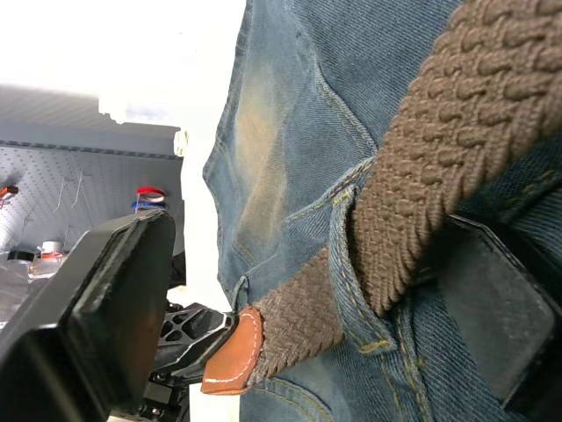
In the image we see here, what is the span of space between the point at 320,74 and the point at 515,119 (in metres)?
0.121

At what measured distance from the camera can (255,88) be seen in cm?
29.7

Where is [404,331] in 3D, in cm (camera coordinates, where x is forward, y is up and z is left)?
(9.8, -3.5, -3.5)

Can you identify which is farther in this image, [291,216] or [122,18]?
[122,18]

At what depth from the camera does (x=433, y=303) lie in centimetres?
9.4

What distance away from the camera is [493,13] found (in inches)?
2.57

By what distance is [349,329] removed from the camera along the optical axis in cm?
10.8

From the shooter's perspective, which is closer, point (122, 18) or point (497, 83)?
point (497, 83)

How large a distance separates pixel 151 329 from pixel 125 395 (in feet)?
0.044

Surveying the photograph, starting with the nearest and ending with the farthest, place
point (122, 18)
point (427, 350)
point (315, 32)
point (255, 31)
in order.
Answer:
point (427, 350) → point (315, 32) → point (255, 31) → point (122, 18)

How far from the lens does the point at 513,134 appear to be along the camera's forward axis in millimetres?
60

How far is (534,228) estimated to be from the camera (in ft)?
0.261

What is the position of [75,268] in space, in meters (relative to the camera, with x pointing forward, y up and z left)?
(0.062, -0.011, 0.037)

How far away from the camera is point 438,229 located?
0.253 ft

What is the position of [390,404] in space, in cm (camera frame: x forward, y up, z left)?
(10.8, -6.2, -3.5)

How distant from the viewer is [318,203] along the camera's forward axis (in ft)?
0.543

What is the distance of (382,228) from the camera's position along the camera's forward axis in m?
0.089

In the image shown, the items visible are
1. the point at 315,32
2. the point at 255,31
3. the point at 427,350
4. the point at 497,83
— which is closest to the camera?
the point at 497,83

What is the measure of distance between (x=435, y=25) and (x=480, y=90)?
0.051m

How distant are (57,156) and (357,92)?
940 mm

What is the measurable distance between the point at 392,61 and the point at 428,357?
9.7 cm

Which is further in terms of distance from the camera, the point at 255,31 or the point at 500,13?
the point at 255,31
